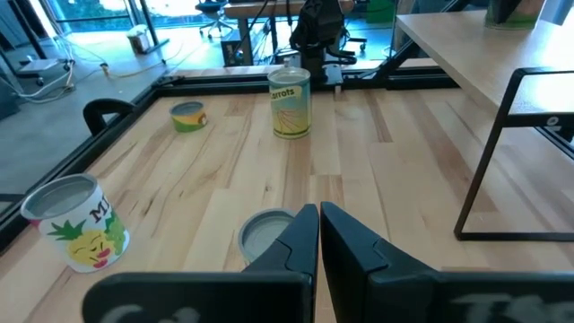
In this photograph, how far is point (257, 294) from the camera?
3.6cm

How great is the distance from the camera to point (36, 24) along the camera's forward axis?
3.725 meters

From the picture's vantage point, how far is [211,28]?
4.272 meters

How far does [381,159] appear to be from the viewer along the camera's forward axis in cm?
43.0

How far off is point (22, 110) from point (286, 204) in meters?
3.638

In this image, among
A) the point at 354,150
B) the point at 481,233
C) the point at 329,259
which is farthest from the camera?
the point at 354,150

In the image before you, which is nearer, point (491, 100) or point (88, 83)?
point (491, 100)

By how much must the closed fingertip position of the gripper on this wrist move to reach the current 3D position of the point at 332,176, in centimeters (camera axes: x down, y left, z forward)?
(-0.3, -4.9, 29.5)

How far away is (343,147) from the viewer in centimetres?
46.1

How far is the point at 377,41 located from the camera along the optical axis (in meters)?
3.350

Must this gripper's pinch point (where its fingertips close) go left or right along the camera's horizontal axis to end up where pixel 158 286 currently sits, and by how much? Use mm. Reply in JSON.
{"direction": "left", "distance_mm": 26}

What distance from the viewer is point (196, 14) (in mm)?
4186

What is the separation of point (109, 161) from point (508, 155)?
61.1 cm

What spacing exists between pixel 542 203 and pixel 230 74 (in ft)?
2.197

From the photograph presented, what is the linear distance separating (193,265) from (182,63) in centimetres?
358.6

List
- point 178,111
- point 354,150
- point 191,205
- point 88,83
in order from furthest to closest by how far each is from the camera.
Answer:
point 88,83 > point 178,111 > point 354,150 > point 191,205

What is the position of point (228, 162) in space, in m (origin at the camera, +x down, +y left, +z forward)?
(-0.003, 0.095, 0.447)

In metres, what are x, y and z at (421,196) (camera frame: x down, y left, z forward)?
(0.039, -0.165, 0.363)

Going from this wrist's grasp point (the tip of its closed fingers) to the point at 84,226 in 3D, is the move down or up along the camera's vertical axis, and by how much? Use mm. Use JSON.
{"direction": "down", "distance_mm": 40}

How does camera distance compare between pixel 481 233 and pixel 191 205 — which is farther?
pixel 191 205

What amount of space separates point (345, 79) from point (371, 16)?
11.395ft

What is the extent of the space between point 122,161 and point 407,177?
43.8cm

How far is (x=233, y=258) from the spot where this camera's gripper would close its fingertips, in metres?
0.225

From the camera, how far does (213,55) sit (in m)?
3.593

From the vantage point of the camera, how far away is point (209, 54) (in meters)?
3.637

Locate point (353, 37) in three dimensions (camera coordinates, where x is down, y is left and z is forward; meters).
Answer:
(-1.500, -0.751, 3.410)

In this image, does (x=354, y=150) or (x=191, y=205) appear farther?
(x=354, y=150)
